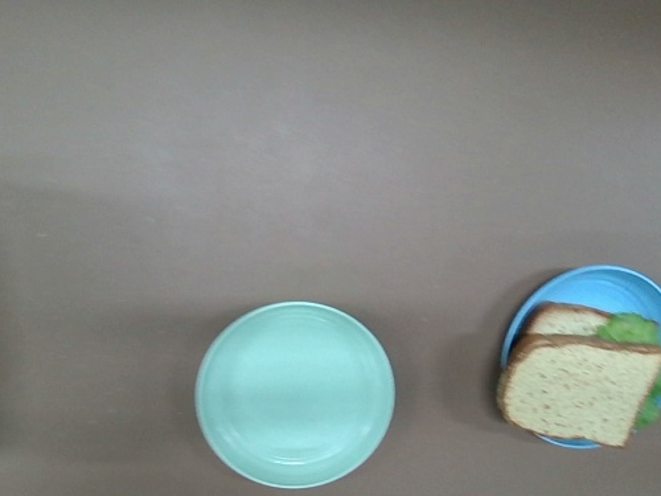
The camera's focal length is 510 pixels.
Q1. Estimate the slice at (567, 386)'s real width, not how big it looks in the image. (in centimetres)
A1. My estimate is 14.5 cm.

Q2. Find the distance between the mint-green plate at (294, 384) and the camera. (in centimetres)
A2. Approximately 53.8 cm.

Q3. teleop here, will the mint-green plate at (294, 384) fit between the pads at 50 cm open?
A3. yes

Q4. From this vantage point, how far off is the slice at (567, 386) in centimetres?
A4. The depth is 50.7 cm.

